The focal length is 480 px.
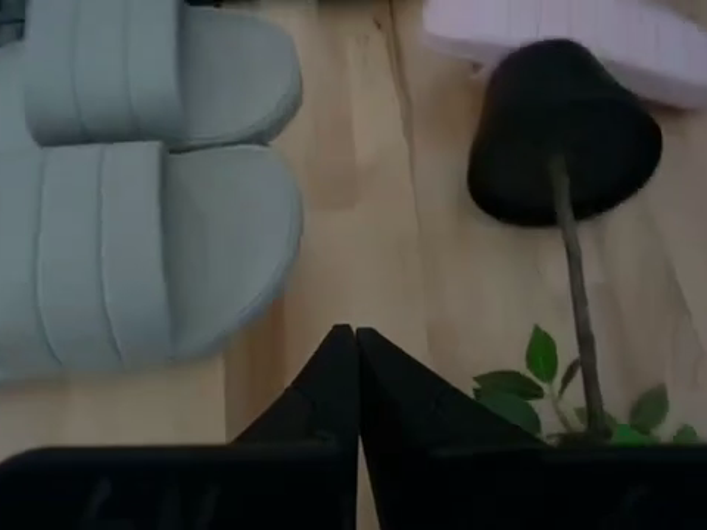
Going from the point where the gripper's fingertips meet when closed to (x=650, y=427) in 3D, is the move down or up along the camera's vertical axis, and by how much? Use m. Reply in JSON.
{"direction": "down", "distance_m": 0.091}

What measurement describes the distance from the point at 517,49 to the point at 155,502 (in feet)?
1.39

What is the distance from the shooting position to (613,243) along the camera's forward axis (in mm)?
394

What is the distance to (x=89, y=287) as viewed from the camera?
0.17 metres

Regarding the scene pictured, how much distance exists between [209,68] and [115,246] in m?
0.12

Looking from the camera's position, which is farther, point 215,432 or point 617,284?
point 617,284

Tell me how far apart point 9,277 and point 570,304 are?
0.36 metres

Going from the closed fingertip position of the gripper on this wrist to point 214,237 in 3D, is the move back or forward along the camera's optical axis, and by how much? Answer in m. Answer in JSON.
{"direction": "forward", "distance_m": 0.102}

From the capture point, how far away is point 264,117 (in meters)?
0.24

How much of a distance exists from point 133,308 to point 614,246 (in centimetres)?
36.3

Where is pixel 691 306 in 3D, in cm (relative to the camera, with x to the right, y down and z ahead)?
(24.9, 3.1, 37.3)

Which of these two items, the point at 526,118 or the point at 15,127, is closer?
the point at 15,127

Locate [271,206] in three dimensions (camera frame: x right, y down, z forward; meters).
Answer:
(-0.038, -0.027, 0.219)

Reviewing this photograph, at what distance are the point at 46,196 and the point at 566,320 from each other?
1.141ft

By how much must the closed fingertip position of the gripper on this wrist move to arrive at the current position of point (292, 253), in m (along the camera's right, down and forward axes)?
(-0.028, -0.025, 0.101)

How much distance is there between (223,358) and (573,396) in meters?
0.26

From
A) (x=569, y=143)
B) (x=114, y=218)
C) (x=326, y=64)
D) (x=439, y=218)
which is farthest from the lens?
(x=326, y=64)

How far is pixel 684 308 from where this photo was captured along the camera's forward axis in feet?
1.22

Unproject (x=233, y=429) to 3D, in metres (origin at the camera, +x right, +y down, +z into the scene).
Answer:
(-0.054, 0.074, 0.210)

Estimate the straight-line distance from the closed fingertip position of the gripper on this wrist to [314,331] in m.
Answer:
0.27

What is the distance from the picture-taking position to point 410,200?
41.7 cm

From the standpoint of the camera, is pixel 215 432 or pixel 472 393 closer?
pixel 215 432

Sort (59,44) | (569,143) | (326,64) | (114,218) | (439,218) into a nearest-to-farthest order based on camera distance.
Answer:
(114,218) < (59,44) < (569,143) < (439,218) < (326,64)

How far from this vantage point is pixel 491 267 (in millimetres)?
390

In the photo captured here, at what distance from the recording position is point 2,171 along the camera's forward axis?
18.9 cm

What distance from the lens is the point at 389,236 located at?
405 mm

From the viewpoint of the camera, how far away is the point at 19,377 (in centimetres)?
19.4
